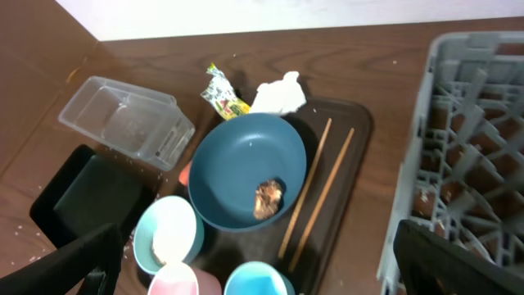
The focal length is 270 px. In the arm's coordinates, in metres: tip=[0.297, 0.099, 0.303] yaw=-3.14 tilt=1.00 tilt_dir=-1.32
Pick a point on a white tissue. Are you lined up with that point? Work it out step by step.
White tissue: at (281, 97)
Going straight down, the gripper lands at: (346, 285)
Offset right in the picture ≈ -0.067 m
Offset up in the picture ≈ 0.307 m
Picture right, in the arm's axes = (cos(yaw), sin(yaw)) = (cos(-3.14), sin(-3.14)) = (-1.000, -0.002)
Picture up, in the arm's axes = (-sin(yaw), cos(yaw)) = (0.002, -1.000)
Move = offset right × picture right + offset up × picture up = -0.067 × (-1.000, -0.002) + 0.307 × (0.002, -1.000) = (0.068, -0.307) m
Target = tip + move = (0.297, 0.099) + (0.068, -0.307) = (0.365, -0.208) m
Length of the move = √(0.068² + (-0.307)²) = 0.314 m
Lined up (within 0.02 m)? 0.314 ≥ 0.02, so no
